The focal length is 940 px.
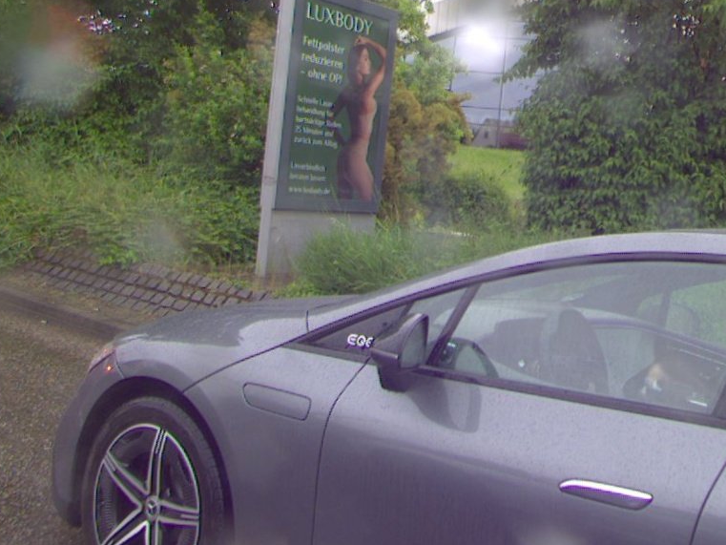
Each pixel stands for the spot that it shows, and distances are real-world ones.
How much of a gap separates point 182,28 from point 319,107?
141 inches

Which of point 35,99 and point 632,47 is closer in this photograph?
point 632,47

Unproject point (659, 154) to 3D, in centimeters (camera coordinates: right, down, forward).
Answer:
(227, -86, 691)

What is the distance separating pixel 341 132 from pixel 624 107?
9.32 feet

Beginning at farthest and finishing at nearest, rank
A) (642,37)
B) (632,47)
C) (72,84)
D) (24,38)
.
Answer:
(24,38) → (72,84) → (632,47) → (642,37)

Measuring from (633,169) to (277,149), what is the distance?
10.3 feet

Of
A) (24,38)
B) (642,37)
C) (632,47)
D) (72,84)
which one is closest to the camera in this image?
(642,37)

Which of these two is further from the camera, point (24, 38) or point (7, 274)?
point (24, 38)

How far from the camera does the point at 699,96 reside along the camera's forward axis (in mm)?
7194

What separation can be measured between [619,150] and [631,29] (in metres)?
1.04

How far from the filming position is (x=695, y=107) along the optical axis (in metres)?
6.90

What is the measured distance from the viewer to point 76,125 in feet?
37.4

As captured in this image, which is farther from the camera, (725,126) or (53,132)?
(53,132)

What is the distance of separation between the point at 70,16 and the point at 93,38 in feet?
3.87

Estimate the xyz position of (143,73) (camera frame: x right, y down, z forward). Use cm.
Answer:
(-253, -228, 1156)

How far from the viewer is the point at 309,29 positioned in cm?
834

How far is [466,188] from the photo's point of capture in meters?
24.9

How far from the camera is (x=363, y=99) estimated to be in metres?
8.95

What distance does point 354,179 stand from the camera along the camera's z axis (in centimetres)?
907

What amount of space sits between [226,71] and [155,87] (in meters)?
1.35

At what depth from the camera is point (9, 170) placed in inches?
403

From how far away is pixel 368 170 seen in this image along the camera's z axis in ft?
30.0

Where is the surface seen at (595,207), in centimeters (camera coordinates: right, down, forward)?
(185, -49, 731)
